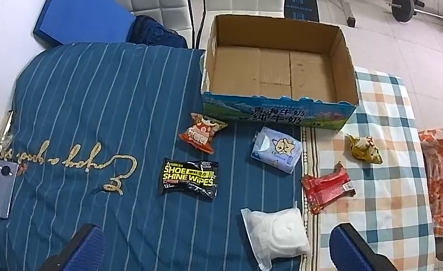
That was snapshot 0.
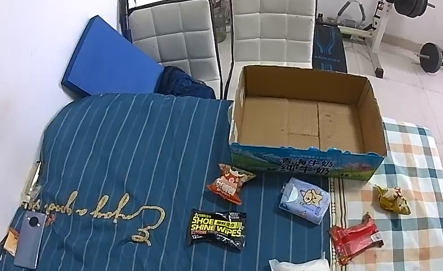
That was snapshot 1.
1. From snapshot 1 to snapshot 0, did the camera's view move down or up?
down
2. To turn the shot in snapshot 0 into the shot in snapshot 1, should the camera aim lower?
no
